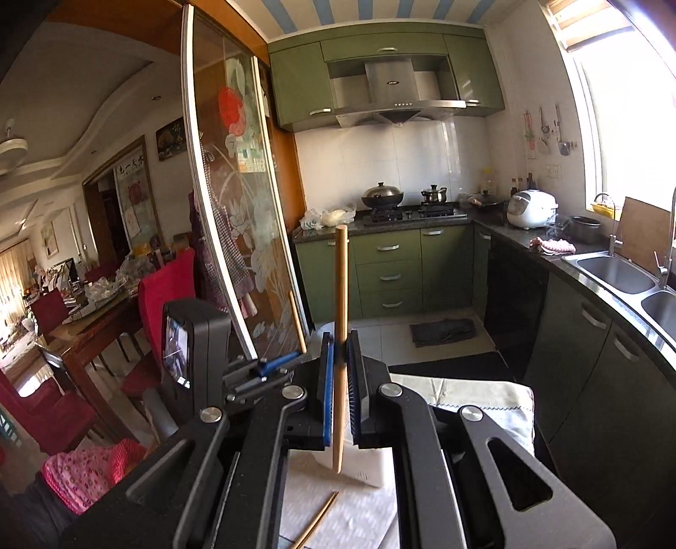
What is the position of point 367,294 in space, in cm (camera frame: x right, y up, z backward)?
(23.8, -11.8, -192.8)

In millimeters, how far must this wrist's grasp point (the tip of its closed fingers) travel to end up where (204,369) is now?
92

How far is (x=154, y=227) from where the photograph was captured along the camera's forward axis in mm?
2581

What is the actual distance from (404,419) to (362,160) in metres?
2.259

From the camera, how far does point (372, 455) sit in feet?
0.865

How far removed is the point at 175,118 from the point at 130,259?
1.613 meters

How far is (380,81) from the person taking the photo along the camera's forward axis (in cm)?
151.8

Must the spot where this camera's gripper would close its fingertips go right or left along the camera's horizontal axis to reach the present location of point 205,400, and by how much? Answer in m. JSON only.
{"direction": "left", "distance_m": 0.090}

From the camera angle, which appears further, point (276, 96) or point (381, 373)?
point (276, 96)

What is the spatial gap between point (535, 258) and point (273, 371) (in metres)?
1.120

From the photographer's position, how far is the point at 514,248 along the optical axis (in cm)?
106.9

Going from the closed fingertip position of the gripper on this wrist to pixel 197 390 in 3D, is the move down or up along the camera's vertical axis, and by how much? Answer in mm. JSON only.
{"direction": "down", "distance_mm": 37}

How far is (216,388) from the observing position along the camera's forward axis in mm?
155

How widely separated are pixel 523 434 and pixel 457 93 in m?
2.051

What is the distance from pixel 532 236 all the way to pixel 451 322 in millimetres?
968

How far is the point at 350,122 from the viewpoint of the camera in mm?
1810

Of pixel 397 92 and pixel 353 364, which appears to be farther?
pixel 397 92

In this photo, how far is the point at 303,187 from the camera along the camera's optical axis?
7.231 feet

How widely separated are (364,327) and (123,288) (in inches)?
74.96

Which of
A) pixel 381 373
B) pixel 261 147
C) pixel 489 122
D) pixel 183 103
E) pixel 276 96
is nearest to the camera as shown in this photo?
pixel 381 373

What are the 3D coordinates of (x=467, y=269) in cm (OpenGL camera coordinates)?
(96.7, 7.2, -174.9)

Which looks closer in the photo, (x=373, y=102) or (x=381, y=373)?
(x=381, y=373)

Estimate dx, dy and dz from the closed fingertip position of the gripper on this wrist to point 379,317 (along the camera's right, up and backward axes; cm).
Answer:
(34.2, -26.3, -187.7)

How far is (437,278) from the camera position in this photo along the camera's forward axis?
1.811 meters

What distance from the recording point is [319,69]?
4.763 feet

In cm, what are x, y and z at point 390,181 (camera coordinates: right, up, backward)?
(46.9, 83.4, -208.6)

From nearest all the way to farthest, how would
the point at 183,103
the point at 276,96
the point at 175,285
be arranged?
the point at 183,103 → the point at 175,285 → the point at 276,96
